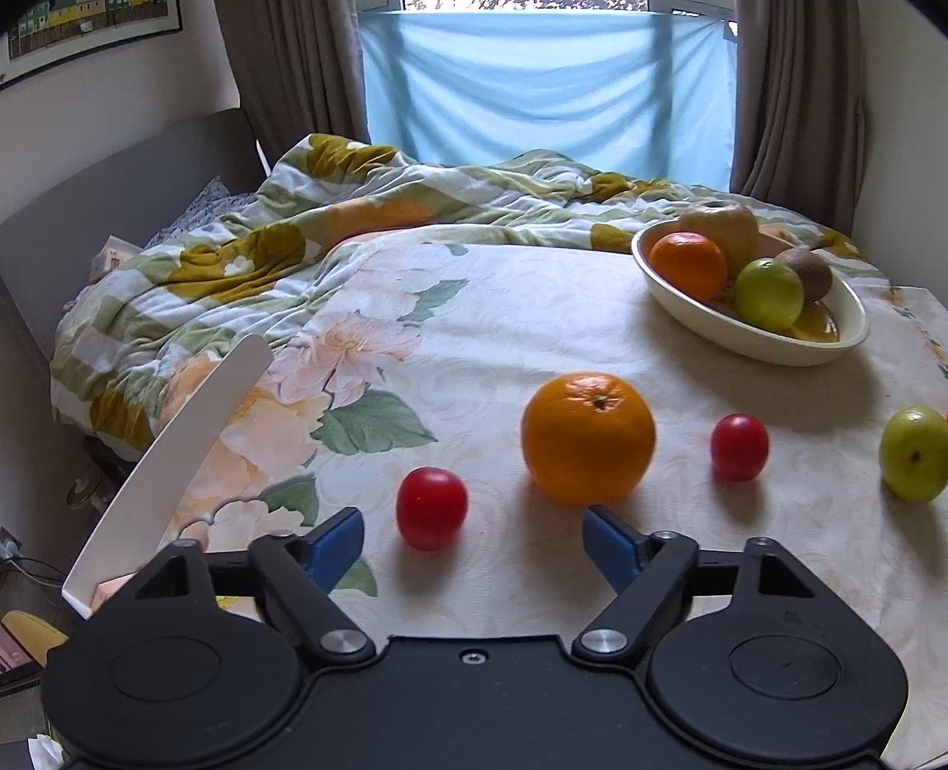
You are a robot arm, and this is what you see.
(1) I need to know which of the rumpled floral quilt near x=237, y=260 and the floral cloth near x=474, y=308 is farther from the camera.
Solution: the rumpled floral quilt
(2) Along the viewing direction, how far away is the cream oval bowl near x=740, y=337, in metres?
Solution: 0.224m
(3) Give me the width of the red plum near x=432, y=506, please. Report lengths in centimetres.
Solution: 2.9cm
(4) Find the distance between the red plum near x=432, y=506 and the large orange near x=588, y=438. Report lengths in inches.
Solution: 2.6in
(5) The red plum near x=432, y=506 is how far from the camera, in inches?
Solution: 6.7in
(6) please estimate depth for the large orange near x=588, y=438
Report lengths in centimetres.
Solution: 16.1cm
